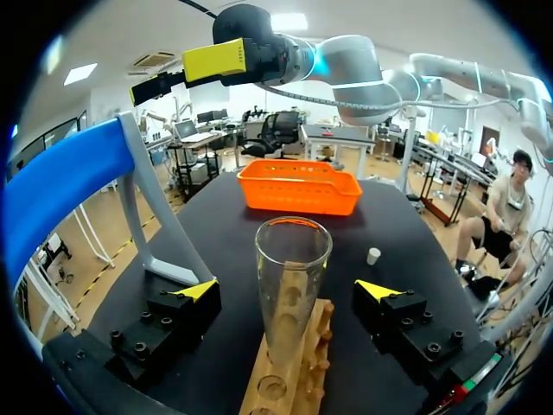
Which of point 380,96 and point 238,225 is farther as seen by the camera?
point 238,225

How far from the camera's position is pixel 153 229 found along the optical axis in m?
1.601

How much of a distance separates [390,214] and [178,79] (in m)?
0.529

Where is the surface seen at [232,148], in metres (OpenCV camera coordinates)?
(-1.332, -1.723, 4.317)

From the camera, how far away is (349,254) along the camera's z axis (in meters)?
0.325

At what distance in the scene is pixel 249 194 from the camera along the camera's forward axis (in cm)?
43.2

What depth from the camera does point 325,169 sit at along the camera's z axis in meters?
0.508

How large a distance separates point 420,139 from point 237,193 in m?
5.142

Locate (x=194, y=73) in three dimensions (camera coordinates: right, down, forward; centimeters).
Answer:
(-5.5, -8.7, 7.5)

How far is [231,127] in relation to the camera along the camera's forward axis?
2184 mm

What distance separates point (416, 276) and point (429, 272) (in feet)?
0.129

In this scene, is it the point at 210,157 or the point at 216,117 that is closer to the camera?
the point at 210,157

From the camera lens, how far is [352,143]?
1555 mm

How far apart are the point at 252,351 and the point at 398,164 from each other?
471.7 cm

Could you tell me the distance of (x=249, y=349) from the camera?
182mm

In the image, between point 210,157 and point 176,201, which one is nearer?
point 176,201

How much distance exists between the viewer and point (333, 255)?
12.80 inches
